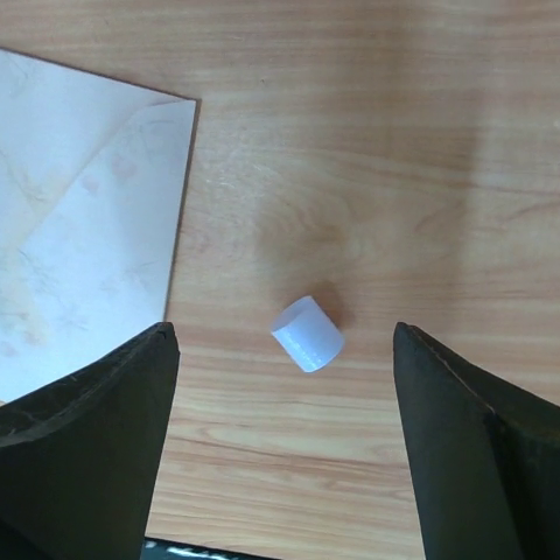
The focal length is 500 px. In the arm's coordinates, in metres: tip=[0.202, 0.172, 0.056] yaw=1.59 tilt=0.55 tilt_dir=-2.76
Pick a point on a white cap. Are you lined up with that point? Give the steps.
White cap: at (305, 331)
Where the gripper would land: (294, 283)
Gap right in the image ≈ 0.008 m
Gap up in the image ≈ -0.011 m
Image right, in the arm's axes = (cos(yaw), sin(yaw)) = (cos(1.59), sin(1.59)) = (-0.019, 1.000)
Image up, in the arm's axes = (-sin(yaw), cos(yaw)) = (-1.000, -0.019)
Move = gap right · image right + gap up · image up = 0.008 · (-0.019, 1.000) + (-0.011) · (-1.000, -0.019) = (0.011, 0.008) m
Goal = tip + move = (0.202, 0.172) + (0.011, 0.008) = (0.213, 0.180) m
Distance to move = √(0.011² + 0.008²) = 0.014 m
Lined up (within 0.02 m)? 0.014 < 0.02, so yes
